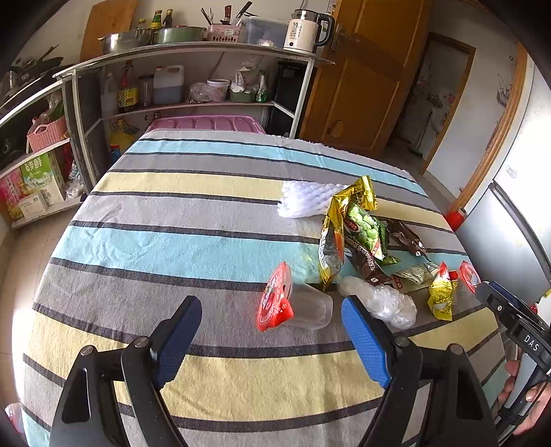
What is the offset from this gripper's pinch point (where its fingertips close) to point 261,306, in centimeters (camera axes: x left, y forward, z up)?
(0.8, 1.3, -1.1)

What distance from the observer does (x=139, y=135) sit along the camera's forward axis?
0.89 meters

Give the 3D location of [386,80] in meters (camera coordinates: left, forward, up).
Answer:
(-0.736, 0.925, 1.038)

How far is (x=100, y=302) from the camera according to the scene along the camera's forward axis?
0.386 feet

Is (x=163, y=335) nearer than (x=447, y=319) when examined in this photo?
Yes

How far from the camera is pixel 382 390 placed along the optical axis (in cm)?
11.6

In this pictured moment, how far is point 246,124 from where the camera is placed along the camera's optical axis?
890 millimetres

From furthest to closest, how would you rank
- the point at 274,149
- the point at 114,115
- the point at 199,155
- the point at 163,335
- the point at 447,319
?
the point at 114,115, the point at 274,149, the point at 199,155, the point at 447,319, the point at 163,335

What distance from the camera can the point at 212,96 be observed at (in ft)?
2.90

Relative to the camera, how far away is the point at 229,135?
0.34m

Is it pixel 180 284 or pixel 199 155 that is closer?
pixel 180 284

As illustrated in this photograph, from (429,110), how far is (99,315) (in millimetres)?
4115

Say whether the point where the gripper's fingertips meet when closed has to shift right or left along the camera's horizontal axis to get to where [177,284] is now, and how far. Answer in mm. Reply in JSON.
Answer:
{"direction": "left", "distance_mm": 73}

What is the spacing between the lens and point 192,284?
0.15 m

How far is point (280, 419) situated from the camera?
3.83 inches

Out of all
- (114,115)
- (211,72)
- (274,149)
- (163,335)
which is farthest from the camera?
(211,72)

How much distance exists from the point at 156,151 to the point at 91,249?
0.19m

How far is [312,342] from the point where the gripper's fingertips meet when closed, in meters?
0.05

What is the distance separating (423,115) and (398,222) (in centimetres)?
369.2

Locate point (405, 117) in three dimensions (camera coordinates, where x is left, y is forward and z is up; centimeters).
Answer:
(-193.3, 226.2, 180.8)

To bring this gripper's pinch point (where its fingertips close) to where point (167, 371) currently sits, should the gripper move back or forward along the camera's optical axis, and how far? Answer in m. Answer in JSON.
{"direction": "back", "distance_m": 0.068}

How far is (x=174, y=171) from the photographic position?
0.793 feet

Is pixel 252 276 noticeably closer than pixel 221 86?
Yes

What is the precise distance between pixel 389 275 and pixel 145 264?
0.756 ft

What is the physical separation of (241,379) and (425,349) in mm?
107

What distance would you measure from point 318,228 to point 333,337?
113 mm

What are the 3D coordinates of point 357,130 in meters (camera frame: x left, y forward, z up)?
(-0.569, 1.203, 0.739)
